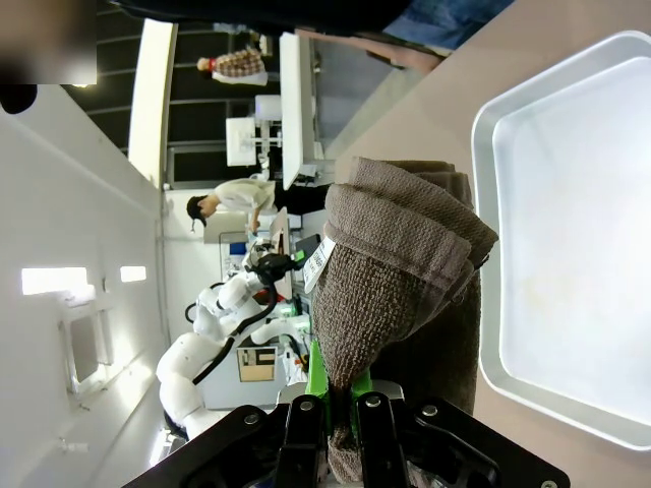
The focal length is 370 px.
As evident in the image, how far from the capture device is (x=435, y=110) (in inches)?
22.31

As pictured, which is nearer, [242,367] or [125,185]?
[242,367]

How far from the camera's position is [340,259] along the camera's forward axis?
12.6cm

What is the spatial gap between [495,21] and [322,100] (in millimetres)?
4331

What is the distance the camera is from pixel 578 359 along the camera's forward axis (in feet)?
1.02

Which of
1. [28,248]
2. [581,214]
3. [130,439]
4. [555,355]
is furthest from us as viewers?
[130,439]

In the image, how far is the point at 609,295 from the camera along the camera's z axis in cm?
27.5

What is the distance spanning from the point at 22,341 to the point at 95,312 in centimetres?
117.6

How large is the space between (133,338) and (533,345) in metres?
4.25

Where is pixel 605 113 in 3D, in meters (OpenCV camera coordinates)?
(0.262, -0.129, 0.258)

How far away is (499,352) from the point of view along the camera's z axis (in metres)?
0.43

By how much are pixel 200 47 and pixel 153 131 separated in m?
1.67

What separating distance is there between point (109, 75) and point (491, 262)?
18.982ft

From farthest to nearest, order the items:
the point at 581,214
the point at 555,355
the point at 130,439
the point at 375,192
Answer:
the point at 130,439
the point at 555,355
the point at 581,214
the point at 375,192

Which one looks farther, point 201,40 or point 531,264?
point 201,40

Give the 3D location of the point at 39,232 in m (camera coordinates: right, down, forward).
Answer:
(-1.978, -0.135, 2.021)

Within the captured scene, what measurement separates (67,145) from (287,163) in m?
1.94

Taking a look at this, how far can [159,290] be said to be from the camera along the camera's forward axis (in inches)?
194.56

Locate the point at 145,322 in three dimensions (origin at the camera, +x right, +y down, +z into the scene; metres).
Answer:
(-2.260, 0.894, 4.245)

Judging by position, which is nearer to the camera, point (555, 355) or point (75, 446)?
point (555, 355)

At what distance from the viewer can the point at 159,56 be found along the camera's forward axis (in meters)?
4.61

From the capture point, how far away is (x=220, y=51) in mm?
5241

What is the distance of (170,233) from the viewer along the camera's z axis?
530.5 cm
